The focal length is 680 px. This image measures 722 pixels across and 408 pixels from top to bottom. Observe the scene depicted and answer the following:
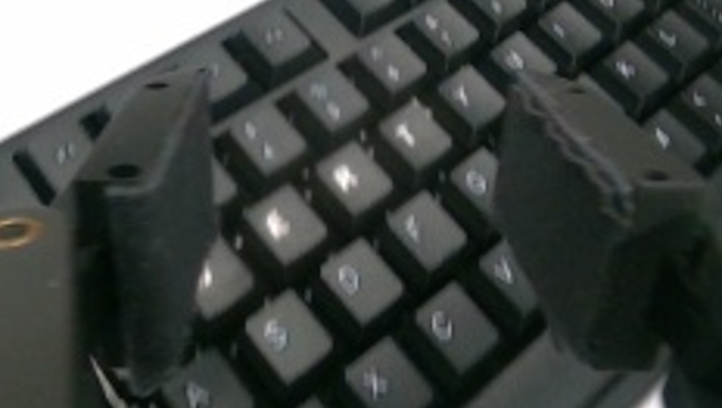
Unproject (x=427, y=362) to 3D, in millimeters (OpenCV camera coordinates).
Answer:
(13, 32, 137)

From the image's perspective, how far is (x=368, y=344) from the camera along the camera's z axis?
138 millimetres

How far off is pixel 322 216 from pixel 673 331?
82mm

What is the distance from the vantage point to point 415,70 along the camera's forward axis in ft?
0.539

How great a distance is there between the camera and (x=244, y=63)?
16.3 cm

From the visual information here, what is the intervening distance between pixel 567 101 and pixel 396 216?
0.177 feet

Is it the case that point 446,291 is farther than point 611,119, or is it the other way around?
point 446,291

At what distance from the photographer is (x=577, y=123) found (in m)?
0.095

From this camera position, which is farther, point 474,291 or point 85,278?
point 474,291

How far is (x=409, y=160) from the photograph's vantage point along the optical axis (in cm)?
15.3

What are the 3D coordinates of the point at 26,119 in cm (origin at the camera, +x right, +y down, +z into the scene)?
(-8.5, -2.1, 16.4)

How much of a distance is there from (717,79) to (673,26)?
0.018 meters

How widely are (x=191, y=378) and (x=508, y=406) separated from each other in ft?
0.201

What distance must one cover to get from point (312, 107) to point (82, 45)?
72 mm

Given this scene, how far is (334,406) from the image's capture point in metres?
0.130

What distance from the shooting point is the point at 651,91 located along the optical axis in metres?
0.174

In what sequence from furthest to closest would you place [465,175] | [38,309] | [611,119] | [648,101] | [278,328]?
[648,101], [465,175], [278,328], [611,119], [38,309]

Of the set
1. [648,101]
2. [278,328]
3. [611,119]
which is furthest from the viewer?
[648,101]

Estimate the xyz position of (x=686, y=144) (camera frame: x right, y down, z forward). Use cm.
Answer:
(7.9, -1.4, 16.9)

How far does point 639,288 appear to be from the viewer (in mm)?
85

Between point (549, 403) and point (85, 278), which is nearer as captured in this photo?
point (85, 278)

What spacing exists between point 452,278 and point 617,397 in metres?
0.041

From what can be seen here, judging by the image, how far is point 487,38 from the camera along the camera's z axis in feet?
0.581
